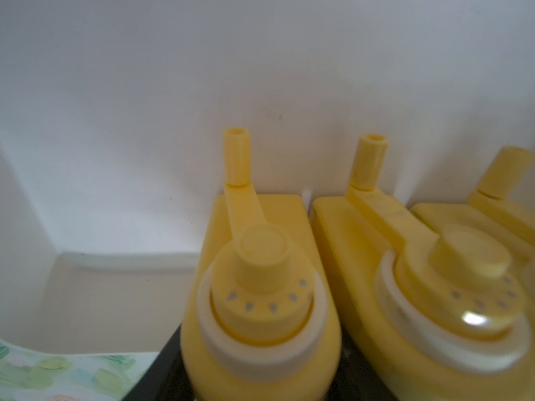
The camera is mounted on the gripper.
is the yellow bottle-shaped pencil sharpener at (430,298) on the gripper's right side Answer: Yes.
